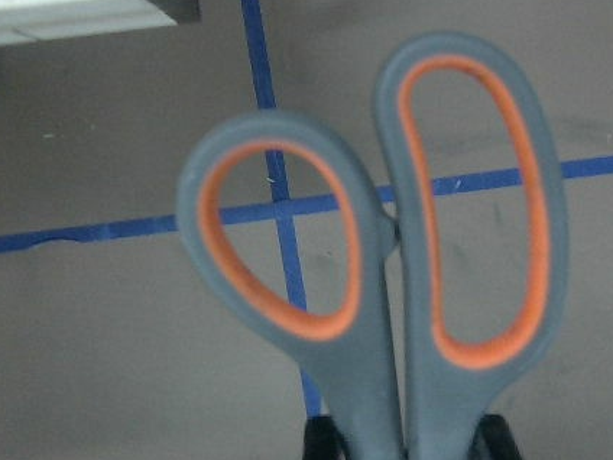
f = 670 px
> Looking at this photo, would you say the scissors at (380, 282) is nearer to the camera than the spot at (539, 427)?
yep
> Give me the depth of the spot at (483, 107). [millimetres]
about 363 millimetres
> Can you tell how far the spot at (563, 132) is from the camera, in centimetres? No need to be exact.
about 36 centimetres
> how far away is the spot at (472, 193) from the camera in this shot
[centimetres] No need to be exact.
about 37 centimetres
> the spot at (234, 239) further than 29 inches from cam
nope
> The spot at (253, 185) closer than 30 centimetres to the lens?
nope
